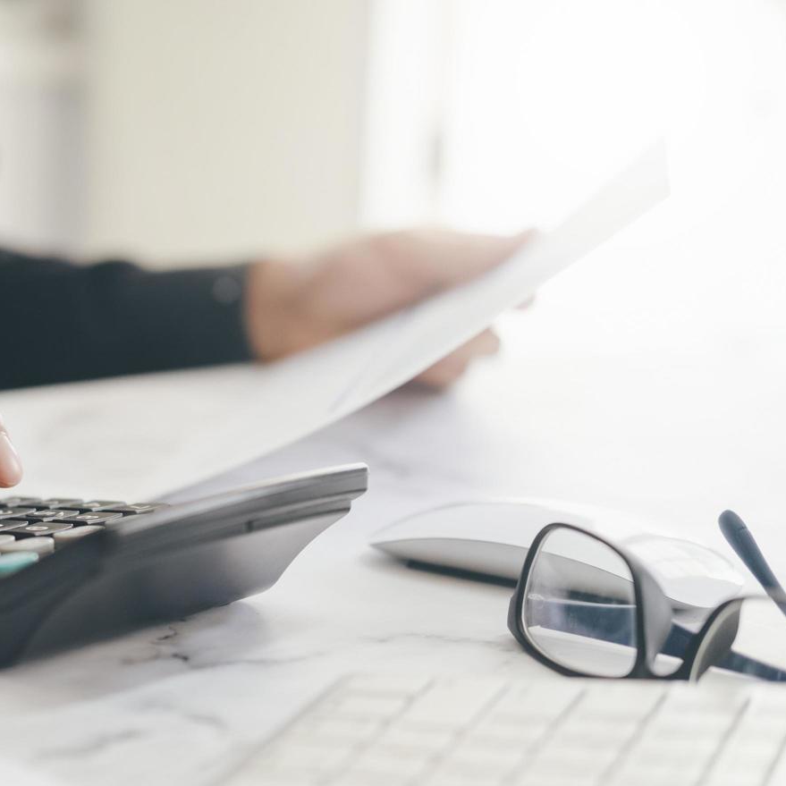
Of the two, the spot at pixel x=151, y=719 and the computer mouse @ x=526, y=518, which is closest to the camera? Answer in a sentence.
=> The spot at pixel x=151, y=719 is nearer the lens.
Of the two, the spot at pixel x=480, y=727 and the eyeglass lens @ x=581, y=604, which is closest to the camera? Answer in a sentence.
=> The spot at pixel x=480, y=727 is nearer the lens.
need distance the calculator @ x=51, y=564 to the computer mouse @ x=526, y=518
(in millimetres) Answer in a sentence.
=> It comes to 156 millimetres.
Camera distance of the calculator @ x=51, y=564? (in millimetres) Answer in a sentence.
=> I'd estimate 421 millimetres.
In this image, is the spot at pixel x=750, y=737 over 500 millimetres away from the camera? Answer yes or no.
=> No.
Any idea how far the eyeglass lens @ x=581, y=604 is from the spot at pixel x=750, y=737? (in millimetres) Answer in a sentence.
=> It comes to 81 millimetres.
How far does the spot at pixel x=215, y=744 lie from the point of view of this shot? (in millimetres) Tell me briefly.
=> Somewhere near 398 millimetres.
I want to know how far the spot at pixel x=480, y=727 is from the spot at pixel x=215, y=744. (in millimetres) Tell me briefly.
=> approx 61 millimetres
